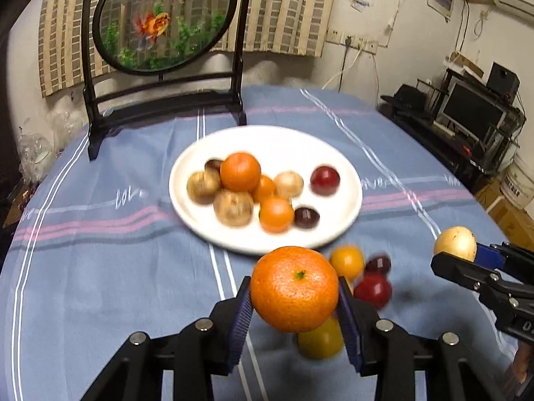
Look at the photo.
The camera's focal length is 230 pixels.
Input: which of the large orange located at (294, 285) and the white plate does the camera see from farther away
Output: the white plate
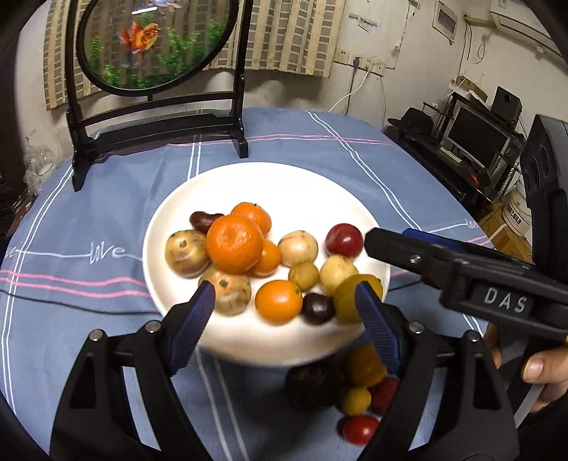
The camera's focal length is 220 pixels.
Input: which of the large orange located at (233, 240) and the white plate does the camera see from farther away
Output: the white plate
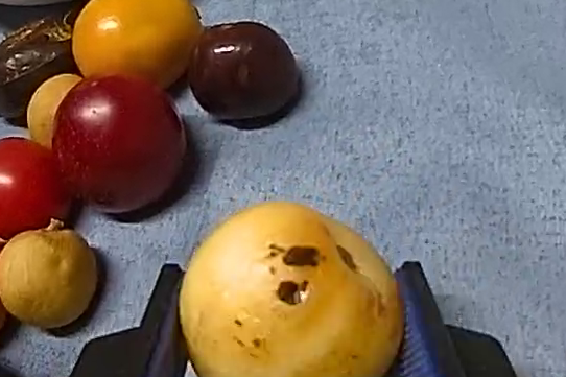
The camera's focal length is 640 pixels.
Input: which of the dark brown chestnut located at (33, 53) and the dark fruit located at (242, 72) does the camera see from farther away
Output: the dark brown chestnut
